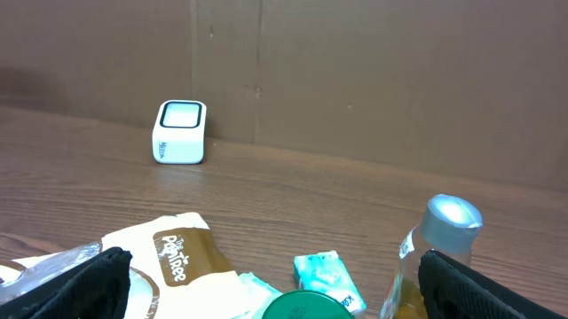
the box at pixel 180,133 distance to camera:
514 mm
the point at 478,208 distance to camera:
483 mm
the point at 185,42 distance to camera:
592 mm
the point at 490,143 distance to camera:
555 mm
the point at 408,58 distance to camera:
523 mm
